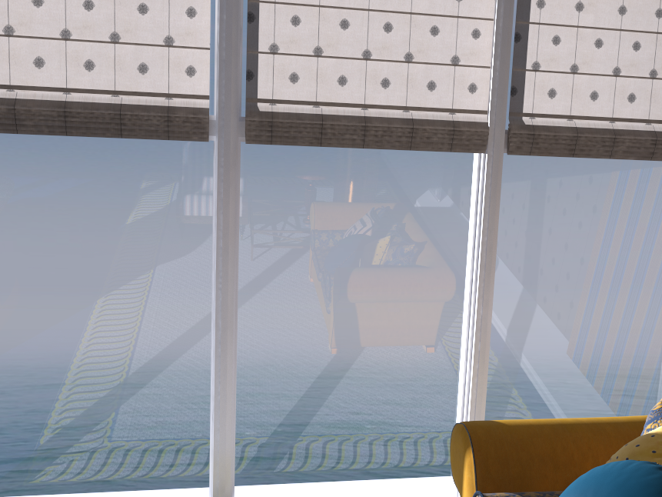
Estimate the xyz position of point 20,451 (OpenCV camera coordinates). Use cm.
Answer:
(-1016, 664, 2273)

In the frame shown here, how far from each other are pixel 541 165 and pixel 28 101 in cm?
2606

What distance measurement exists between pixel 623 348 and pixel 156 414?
1793cm

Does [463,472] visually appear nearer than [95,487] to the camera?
Yes

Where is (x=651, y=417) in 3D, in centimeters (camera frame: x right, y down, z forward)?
(110, 58, 231)

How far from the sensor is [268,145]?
26487 mm

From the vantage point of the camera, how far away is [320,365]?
84.0ft

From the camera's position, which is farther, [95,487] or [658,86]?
[95,487]

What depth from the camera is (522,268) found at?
26.8 m

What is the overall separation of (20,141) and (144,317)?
7350 millimetres

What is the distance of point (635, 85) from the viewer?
155 inches

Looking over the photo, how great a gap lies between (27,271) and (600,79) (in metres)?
22.2

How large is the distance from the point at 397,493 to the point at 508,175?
65.6ft

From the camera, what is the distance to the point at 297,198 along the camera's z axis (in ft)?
86.1

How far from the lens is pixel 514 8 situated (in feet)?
94.1

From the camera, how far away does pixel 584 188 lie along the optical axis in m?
27.2

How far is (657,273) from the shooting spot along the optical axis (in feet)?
87.3

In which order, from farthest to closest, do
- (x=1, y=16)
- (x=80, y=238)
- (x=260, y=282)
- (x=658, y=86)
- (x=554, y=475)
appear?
(x=260, y=282), (x=80, y=238), (x=658, y=86), (x=1, y=16), (x=554, y=475)

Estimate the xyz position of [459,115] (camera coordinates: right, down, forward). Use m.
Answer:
(0.72, -0.75, 3.82)

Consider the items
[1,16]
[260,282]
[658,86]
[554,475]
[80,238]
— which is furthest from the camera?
[260,282]

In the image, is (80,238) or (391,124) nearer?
(391,124)

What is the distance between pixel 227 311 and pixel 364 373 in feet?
74.2

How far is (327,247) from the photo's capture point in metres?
26.1
